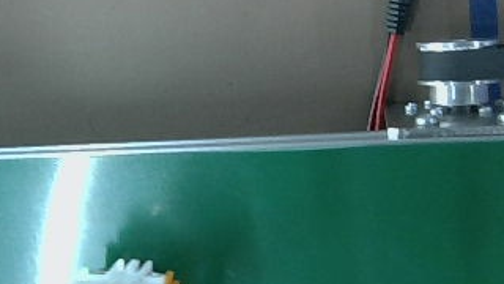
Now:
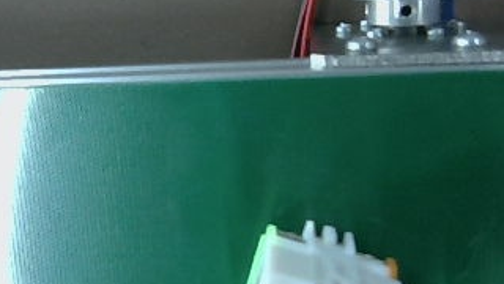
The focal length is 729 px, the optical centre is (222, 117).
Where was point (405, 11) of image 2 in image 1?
[460, 94]
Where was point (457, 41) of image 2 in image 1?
[501, 117]
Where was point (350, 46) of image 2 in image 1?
[417, 121]
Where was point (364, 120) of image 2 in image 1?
[430, 178]
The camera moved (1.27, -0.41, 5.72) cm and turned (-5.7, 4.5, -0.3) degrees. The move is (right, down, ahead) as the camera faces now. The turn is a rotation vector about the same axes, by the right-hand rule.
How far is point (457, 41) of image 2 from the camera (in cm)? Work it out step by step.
Same point in image 1: (501, 117)
Lens distortion: small
With the camera's turn undone = (501, 117) rotated by (5.7, -4.5, 0.3) degrees = (438, 46)
Parallax in x = 438 - 457 = -19 px
Pixels from centre = 438 - 222 = 216 px
Depth = (focal length · move right - pixels from centre · move ahead) / parallax = (729 · 1.27 - 216 · 5.72) / (-19) = (925.83 - 1235.52) / (-19) = -309.69 / (-19) = 16.3 cm
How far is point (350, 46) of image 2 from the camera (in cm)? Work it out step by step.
Same point in image 1: (417, 121)
Lens distortion: small
With the camera's turn undone = (417, 121) rotated by (5.7, -4.5, 0.3) degrees = (358, 50)
Parallax in x = 358 - 350 = 8 px, too small to triangulate
Depth ≈ 17.3 cm
